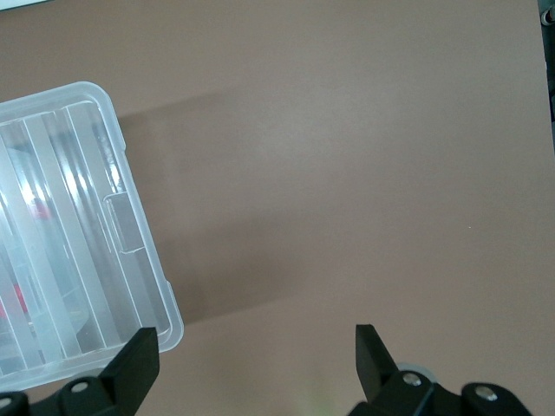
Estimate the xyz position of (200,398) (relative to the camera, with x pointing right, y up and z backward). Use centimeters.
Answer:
(-16.6, -39.7, -69.9)

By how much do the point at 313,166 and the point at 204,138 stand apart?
0.703 feet

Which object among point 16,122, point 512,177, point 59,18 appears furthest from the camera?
point 512,177

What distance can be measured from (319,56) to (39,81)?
520mm

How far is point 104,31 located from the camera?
23.87 inches

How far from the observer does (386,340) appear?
692 millimetres

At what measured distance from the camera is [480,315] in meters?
0.690

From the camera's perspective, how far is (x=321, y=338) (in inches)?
27.10

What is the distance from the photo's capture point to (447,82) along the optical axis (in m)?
0.631

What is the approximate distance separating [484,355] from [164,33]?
90.6 centimetres

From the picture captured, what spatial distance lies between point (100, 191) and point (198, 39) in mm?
334

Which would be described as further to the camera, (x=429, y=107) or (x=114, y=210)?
(x=429, y=107)

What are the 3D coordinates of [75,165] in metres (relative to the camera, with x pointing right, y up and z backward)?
(-0.289, 0.061, -0.471)

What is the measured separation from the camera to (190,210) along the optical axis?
651mm

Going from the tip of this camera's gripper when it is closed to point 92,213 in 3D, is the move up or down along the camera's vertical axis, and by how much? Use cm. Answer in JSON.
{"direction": "up", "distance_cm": 5.4}

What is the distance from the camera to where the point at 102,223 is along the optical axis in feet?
1.569

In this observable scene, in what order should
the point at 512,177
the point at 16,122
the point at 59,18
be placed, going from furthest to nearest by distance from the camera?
the point at 512,177 > the point at 59,18 > the point at 16,122

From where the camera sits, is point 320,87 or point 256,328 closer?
point 320,87

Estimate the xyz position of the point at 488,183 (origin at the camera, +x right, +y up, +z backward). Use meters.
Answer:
(0.412, 0.051, -0.656)

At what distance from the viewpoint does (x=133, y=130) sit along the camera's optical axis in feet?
2.070

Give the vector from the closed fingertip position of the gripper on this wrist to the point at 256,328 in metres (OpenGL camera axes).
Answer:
(-0.037, -0.182, -0.519)

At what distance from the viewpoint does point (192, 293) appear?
0.672m

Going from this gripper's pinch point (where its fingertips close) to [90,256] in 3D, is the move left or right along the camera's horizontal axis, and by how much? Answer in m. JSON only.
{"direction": "left", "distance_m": 0.263}

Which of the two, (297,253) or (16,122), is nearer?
(16,122)

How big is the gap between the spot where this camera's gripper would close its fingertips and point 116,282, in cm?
39.7

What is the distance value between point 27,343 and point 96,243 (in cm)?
18.4

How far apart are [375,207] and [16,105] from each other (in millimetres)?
594
